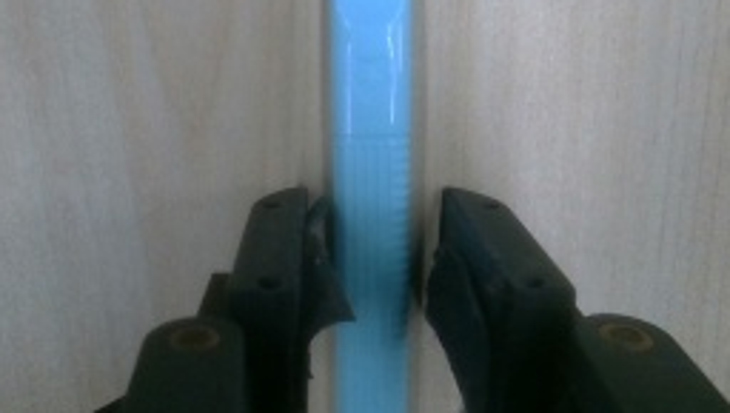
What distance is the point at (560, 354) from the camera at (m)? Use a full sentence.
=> The point at (560, 354) appears at a camera distance of 0.073 m.
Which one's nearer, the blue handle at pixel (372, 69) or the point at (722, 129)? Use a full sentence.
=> In the depth comparison of the blue handle at pixel (372, 69) and the point at (722, 129), the closer one is the blue handle at pixel (372, 69).
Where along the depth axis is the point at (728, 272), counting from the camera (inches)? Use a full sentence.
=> Along the camera's viewing axis, the point at (728, 272) is 4.7 in out.
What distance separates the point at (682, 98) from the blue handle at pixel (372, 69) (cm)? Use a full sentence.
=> The vector from the point at (682, 98) to the blue handle at pixel (372, 69) has a length of 5.7 cm.
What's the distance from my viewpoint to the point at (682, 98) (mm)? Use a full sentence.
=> From the viewpoint of this photo, the point at (682, 98) is 109 mm away.
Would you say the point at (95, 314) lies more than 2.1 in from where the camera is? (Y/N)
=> Y
